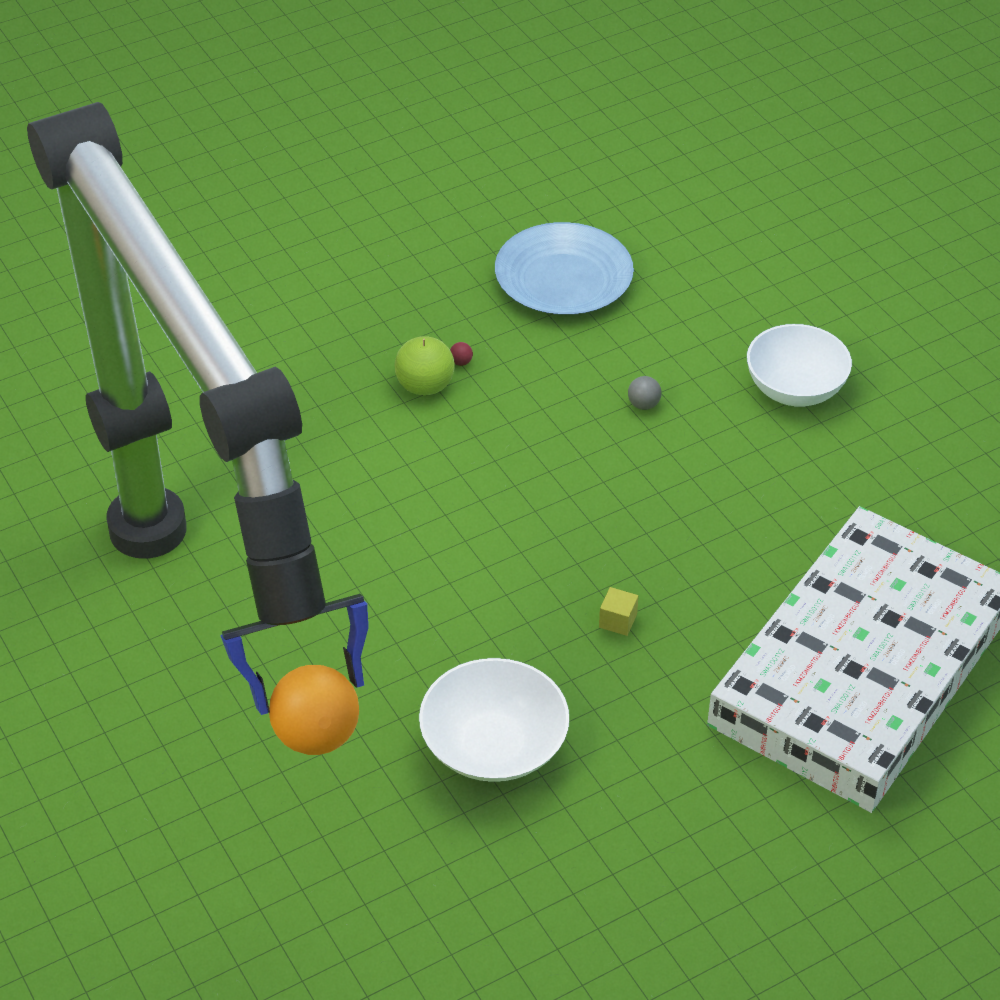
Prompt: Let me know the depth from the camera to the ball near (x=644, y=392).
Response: about 8.6 feet

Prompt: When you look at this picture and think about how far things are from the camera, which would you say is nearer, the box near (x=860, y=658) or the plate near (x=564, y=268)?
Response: the box

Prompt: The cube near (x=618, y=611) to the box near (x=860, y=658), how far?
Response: about 0.9 feet

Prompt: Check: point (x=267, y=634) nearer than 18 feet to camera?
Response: yes

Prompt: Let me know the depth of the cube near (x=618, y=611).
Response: about 7.9 feet

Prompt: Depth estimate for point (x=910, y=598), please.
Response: about 7.8 feet

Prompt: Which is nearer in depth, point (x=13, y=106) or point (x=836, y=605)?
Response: point (x=836, y=605)

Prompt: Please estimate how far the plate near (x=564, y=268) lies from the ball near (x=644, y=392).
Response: about 0.9 feet

